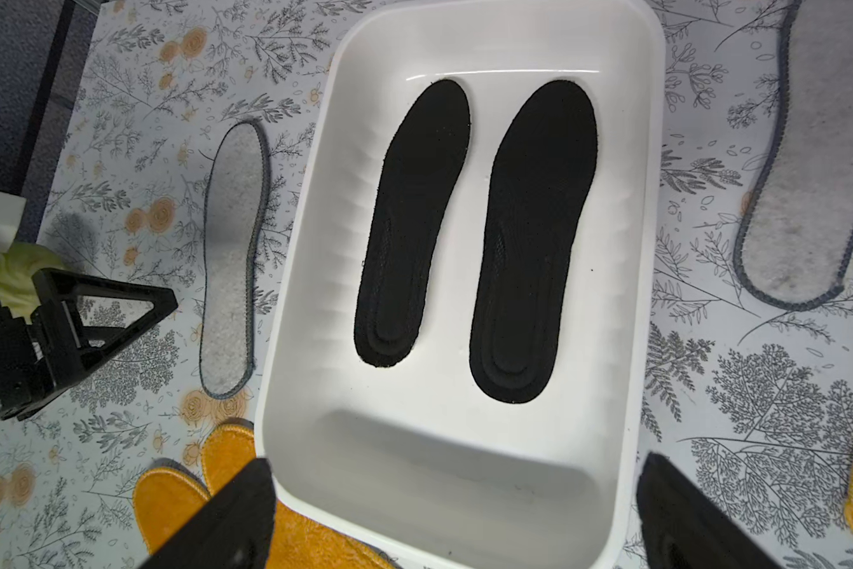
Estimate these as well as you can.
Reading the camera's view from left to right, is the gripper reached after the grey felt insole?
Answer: no
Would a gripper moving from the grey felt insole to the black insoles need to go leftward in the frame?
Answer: yes
